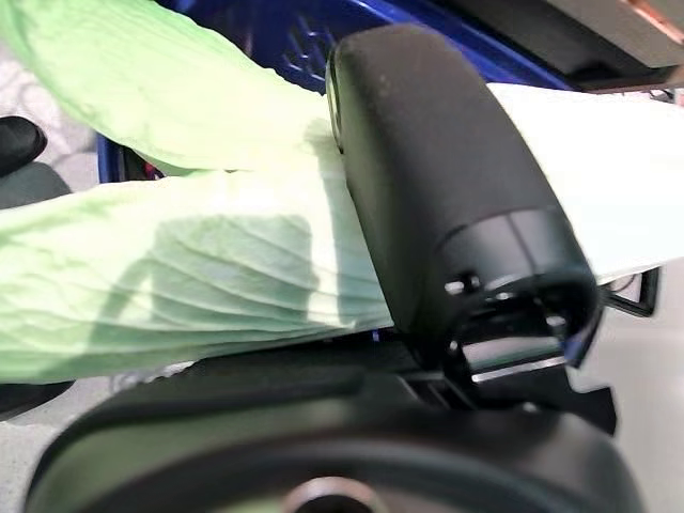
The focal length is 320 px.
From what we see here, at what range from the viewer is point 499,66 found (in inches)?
12.71

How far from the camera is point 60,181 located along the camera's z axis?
0.443 m

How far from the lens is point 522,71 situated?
32.7cm

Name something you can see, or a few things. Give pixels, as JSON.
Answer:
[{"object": "cabbage", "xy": [159, 289]}]
